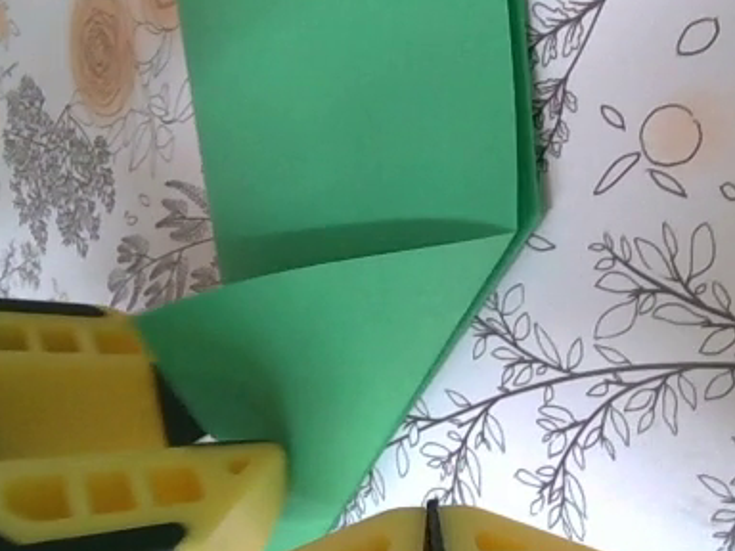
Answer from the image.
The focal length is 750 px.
Depth reading at pixel (492, 157) (cm)? 12.2
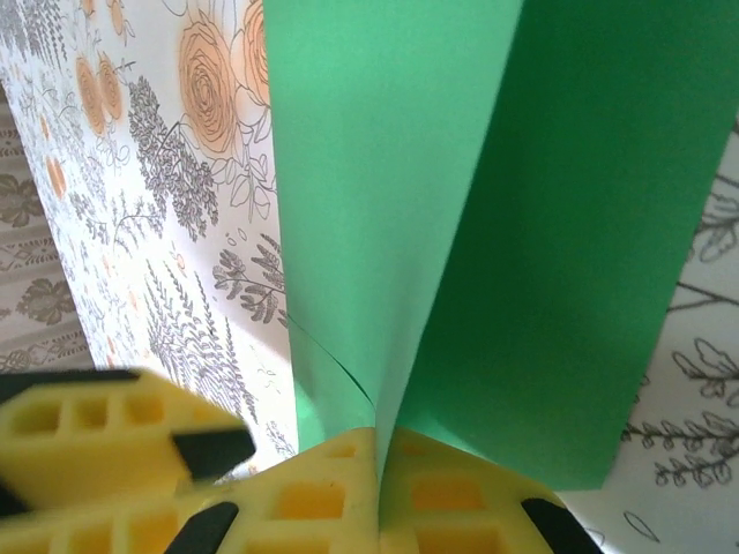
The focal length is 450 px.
Depth reading at pixel (591, 328) (cm)? 6.9
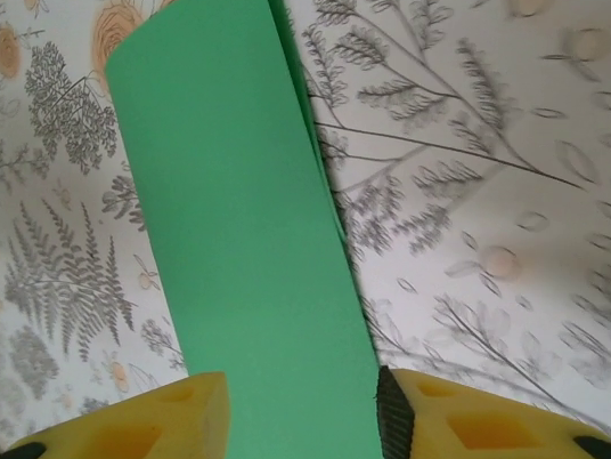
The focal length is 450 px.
Depth reading at pixel (580, 223) (cm)? 10.6
